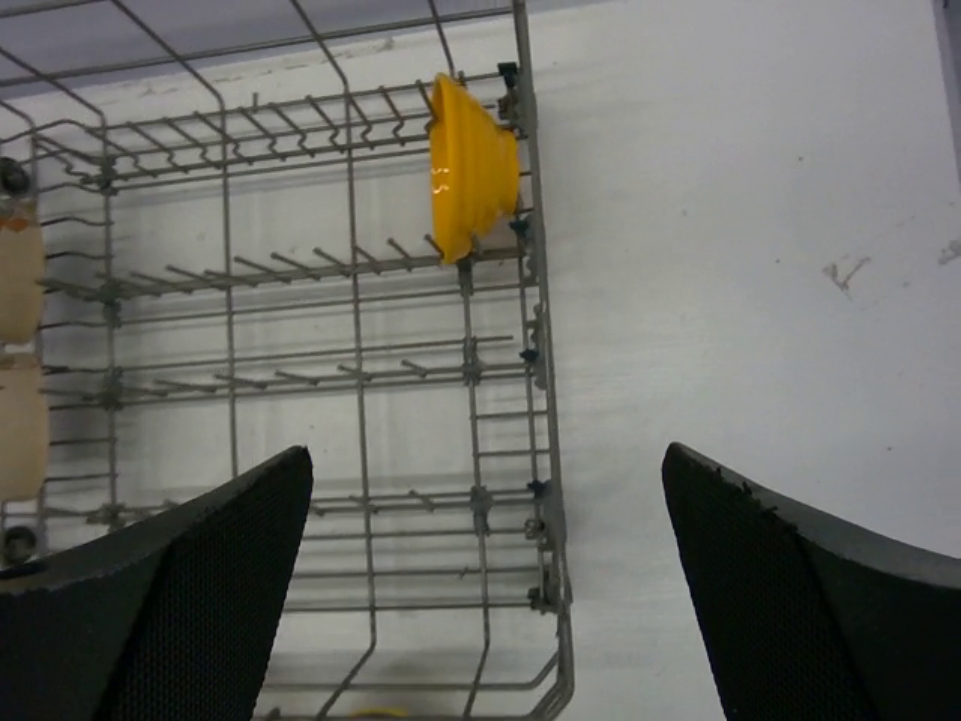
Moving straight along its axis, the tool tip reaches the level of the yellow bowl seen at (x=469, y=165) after 233 mm.
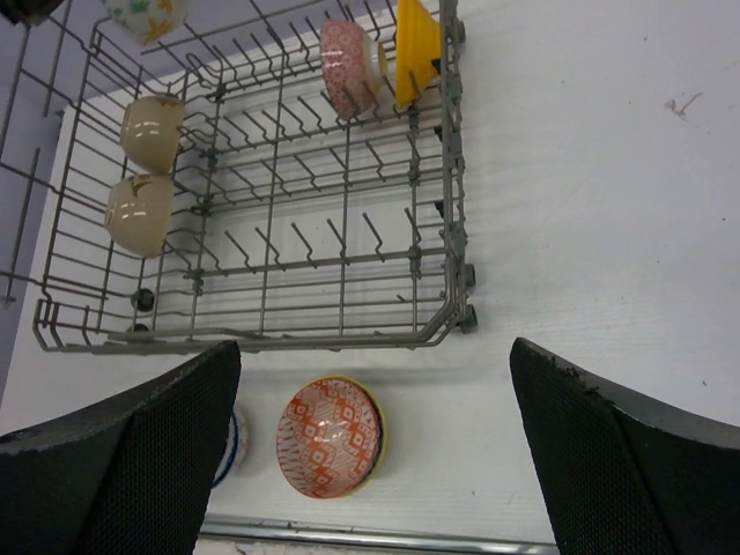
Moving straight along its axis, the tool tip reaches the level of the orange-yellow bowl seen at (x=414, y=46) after 406 mm.
